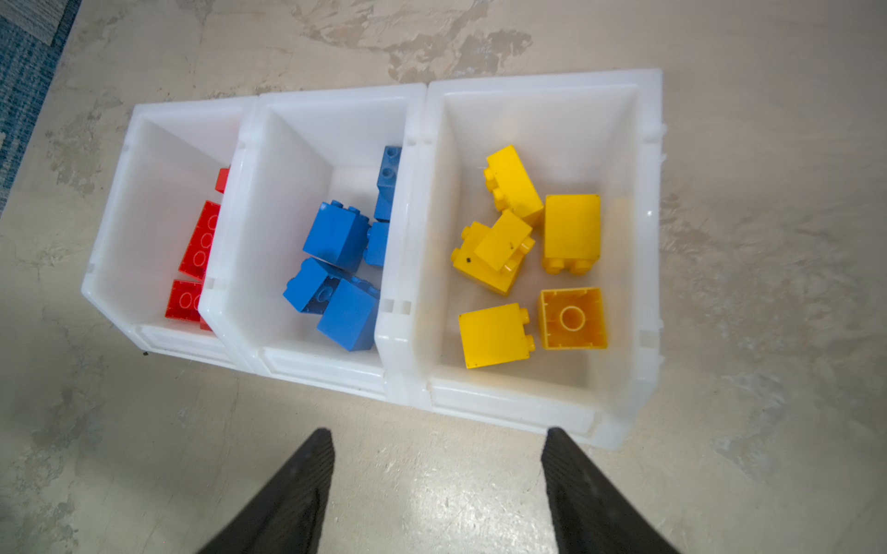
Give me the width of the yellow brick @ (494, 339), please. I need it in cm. 3.8
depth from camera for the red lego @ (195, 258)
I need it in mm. 274
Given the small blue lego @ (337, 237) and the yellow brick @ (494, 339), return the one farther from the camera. small blue lego
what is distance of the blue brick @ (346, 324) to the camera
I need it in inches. 8.5
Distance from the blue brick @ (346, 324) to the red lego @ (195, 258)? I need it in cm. 16.7
